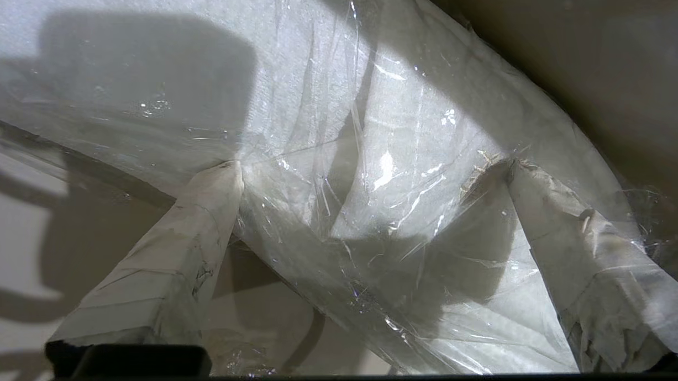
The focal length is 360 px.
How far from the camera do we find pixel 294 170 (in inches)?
5.54

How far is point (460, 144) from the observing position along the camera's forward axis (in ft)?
0.464

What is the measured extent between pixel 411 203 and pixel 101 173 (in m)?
0.123

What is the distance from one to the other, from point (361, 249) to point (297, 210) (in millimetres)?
30

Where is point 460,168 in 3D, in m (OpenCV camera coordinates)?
(0.049, -0.009, 0.143)

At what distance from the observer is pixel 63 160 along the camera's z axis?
0.446 ft

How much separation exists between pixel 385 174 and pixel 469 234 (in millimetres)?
42

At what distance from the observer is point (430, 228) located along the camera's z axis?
0.144m

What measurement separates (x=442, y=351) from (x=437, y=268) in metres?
0.037

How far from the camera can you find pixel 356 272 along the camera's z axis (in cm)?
13.9

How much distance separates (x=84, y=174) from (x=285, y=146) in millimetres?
78

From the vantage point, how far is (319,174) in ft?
0.459

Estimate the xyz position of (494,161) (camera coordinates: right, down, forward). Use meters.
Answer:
(0.063, -0.012, 0.142)

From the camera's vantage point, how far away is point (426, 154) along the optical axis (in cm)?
14.1

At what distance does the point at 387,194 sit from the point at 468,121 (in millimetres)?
43

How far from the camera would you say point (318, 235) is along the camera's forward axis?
136 mm

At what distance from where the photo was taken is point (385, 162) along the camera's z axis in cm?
13.9

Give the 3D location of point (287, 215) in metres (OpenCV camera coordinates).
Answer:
(-0.019, 0.010, 0.138)
